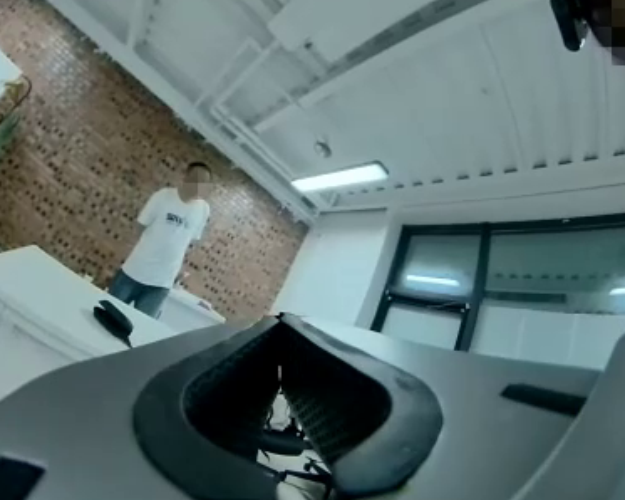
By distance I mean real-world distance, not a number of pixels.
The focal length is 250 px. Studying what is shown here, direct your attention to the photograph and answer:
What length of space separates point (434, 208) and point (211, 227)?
2.49 metres

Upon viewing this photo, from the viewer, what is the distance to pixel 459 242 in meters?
2.64

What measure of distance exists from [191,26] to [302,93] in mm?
1301

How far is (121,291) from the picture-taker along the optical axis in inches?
56.77

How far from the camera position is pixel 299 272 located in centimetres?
347.1

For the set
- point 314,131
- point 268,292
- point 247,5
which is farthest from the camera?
point 268,292

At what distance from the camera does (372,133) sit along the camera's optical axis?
2.26m

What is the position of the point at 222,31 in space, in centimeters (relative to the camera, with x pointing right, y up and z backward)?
(-76.6, 192.8, -162.7)

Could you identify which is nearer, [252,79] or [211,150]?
[252,79]

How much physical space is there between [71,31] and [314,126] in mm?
3039

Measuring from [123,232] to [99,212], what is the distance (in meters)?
0.32

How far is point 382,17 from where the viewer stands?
1.01 metres

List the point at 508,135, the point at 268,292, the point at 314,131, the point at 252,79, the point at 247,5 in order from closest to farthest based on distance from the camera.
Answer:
the point at 247,5 → the point at 508,135 → the point at 252,79 → the point at 314,131 → the point at 268,292

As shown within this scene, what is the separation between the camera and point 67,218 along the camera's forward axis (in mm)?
1780

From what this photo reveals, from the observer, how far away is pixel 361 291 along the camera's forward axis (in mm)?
2707

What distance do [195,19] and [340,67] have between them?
1.48 m

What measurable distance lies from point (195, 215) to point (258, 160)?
5.484 feet

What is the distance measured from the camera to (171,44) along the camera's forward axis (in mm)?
1893

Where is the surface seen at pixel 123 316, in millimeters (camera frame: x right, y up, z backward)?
(-582, -239, -684)

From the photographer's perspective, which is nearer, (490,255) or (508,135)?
(508,135)

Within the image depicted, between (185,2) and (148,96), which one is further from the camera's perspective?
(148,96)

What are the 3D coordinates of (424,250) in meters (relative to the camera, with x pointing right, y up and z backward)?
(1.273, -0.039, -2.873)

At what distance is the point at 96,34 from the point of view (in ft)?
5.01
